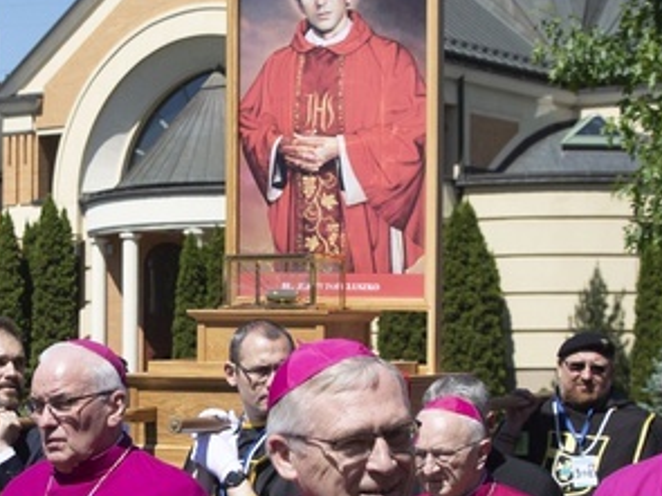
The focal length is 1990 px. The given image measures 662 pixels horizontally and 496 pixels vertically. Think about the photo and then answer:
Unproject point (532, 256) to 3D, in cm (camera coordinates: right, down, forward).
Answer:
(378, 17, 3735)

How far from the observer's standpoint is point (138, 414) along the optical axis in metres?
17.9

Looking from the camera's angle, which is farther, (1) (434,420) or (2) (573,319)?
(2) (573,319)

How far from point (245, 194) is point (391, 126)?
1930 millimetres

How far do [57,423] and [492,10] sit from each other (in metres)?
37.6

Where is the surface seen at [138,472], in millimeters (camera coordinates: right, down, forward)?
(-670, 779, 6911)

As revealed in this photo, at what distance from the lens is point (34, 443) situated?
910 cm

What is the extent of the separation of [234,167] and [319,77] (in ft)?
4.53

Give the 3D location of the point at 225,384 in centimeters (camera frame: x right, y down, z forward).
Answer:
(-100, 130, 1892)

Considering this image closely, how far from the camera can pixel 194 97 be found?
42.1 m

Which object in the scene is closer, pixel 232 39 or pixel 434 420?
pixel 434 420

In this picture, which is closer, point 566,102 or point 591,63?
point 591,63

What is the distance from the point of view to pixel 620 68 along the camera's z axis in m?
20.8

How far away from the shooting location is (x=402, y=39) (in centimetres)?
1966

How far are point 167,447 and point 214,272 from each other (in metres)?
20.2

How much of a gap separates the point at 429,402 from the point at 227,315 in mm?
12578

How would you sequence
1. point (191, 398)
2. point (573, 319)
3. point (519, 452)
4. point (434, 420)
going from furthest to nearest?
point (573, 319) > point (191, 398) > point (519, 452) > point (434, 420)

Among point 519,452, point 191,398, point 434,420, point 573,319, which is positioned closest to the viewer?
point 434,420

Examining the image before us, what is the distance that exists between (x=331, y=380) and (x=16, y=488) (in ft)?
9.98

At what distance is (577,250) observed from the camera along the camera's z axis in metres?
37.3

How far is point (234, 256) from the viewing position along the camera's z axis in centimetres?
2060

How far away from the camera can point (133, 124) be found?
44.0m

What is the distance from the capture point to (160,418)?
19203 mm
